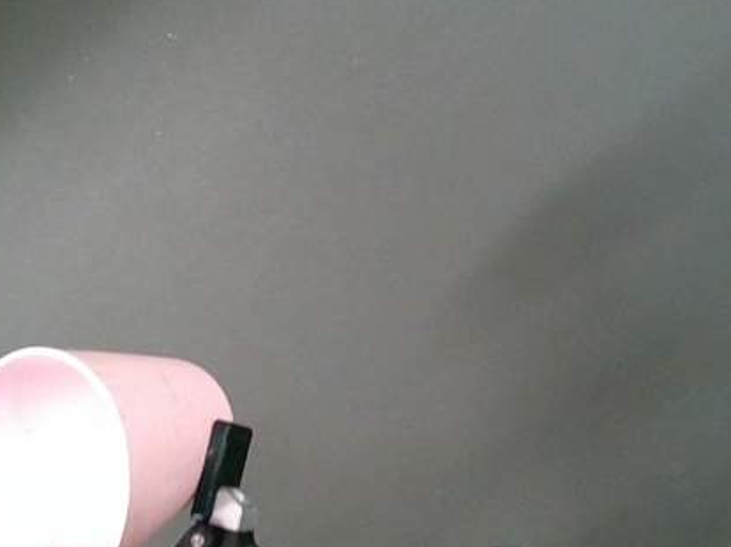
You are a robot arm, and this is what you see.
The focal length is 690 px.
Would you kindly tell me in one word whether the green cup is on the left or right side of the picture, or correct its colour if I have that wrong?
Pink

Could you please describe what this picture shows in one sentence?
A pink cup with a white interior lies tipped over at the lower left of a plain grey surface, next to part of a black gripper.

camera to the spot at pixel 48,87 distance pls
Approx. 0.609 m

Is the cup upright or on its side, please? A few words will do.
On its side

